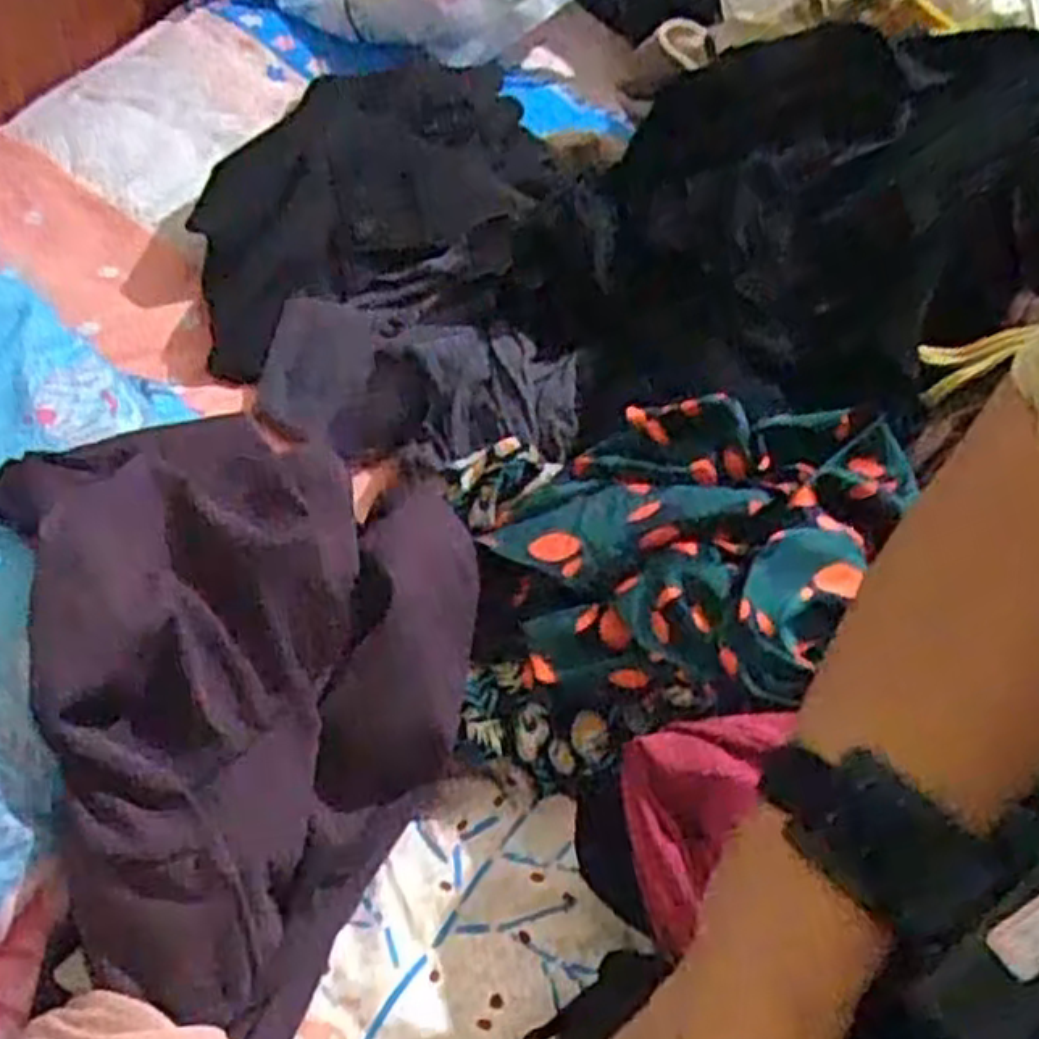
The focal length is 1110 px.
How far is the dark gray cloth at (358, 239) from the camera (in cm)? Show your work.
Opposite edges: (376, 72), (376, 460)
Actual size ≈ 27.8 cm
Size in pixels = 460 − 72 = 388 px
Distance from the camera = focal length × actual size / size in pixels = 1110 × 27.8 / 388 = 79.5 cm
